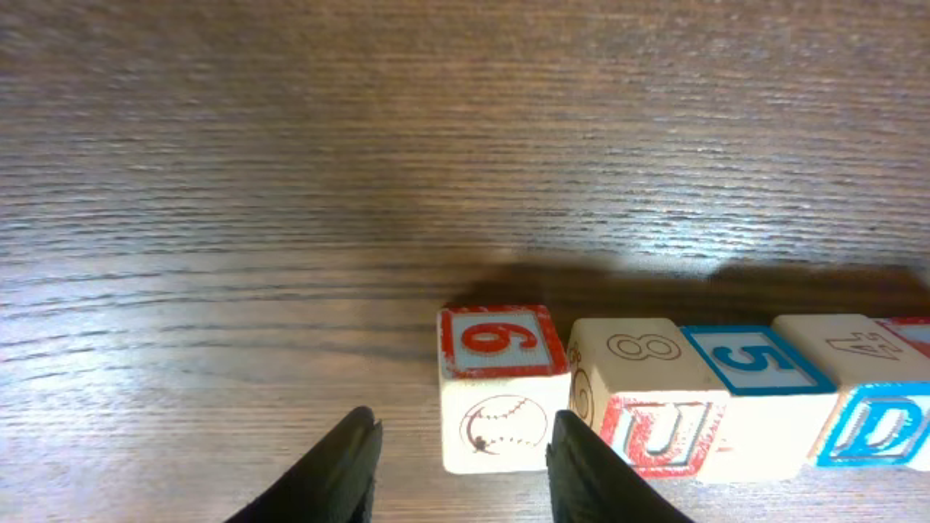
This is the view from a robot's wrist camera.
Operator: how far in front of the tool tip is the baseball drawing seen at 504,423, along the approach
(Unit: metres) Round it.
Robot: 0.01 m
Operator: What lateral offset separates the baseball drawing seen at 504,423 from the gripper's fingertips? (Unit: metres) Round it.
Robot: right: 0.01 m
